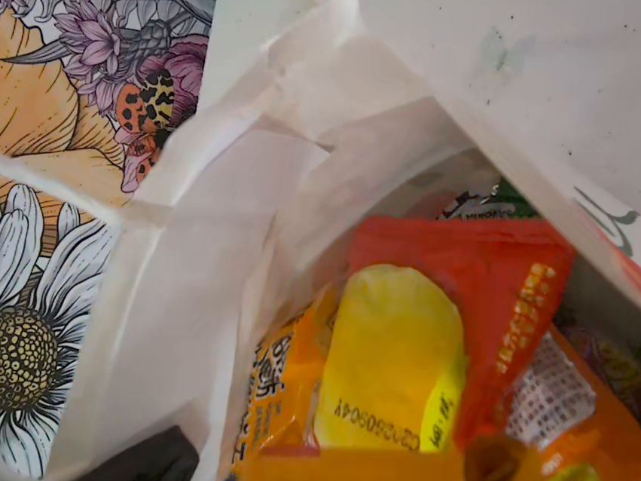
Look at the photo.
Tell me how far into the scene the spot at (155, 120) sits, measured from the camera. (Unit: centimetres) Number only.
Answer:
65
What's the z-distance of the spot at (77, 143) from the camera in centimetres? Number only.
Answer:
59
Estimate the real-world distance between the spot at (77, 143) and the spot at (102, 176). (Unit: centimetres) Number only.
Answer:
4
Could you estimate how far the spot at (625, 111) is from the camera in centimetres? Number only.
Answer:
30
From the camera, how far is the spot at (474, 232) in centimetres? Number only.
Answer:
14
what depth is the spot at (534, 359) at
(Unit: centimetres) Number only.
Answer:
13
